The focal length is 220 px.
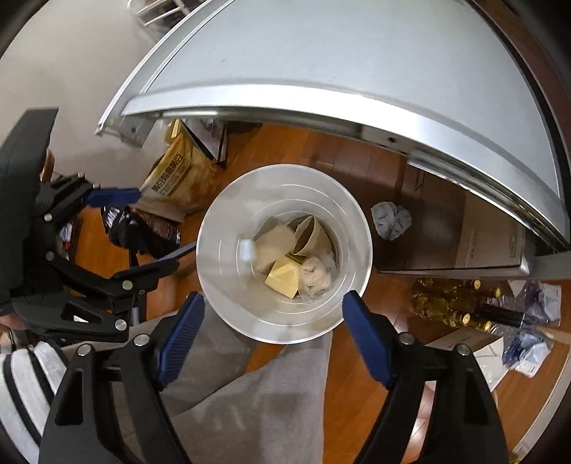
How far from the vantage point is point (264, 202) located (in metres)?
0.425

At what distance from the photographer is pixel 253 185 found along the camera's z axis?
368mm

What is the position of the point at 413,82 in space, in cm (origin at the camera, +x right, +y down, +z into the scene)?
(7.8, -8.9, 8.1)

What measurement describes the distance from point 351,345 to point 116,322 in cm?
79.8

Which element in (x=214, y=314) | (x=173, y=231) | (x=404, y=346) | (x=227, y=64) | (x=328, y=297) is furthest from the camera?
(x=173, y=231)

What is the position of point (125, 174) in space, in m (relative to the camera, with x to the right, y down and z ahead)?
(-0.497, -0.220, 0.582)

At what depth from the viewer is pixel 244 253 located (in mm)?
475

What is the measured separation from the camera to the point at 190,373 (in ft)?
0.815

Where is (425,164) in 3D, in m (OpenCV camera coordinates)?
(0.077, -0.039, 0.088)

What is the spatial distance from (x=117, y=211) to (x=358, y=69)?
955 mm

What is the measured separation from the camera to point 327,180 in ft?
1.043

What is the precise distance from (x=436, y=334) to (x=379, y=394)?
332 millimetres

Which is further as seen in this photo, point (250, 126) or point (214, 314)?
point (250, 126)

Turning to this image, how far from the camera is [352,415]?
0.656 metres

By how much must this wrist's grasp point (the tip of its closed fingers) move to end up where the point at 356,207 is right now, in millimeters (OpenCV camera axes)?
(114, -83, 164)

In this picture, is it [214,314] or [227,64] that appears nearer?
[227,64]

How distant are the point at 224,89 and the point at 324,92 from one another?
0.195 ft

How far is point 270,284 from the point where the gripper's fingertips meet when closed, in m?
0.377

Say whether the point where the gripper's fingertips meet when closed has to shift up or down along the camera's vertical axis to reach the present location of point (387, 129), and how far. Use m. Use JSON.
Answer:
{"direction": "up", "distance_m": 0.084}

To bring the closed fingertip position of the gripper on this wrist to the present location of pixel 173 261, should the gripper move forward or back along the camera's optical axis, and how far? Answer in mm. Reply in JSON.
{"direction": "forward", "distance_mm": 22}

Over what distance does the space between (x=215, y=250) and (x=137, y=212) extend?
57.0cm

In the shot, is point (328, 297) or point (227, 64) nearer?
point (227, 64)

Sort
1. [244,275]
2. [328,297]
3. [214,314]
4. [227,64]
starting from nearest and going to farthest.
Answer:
[227,64] < [214,314] < [328,297] < [244,275]

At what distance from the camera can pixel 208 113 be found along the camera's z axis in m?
0.136

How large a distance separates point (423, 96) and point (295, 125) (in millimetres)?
79

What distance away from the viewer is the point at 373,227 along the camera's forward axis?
744mm

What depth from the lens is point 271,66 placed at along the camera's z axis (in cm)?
10.7
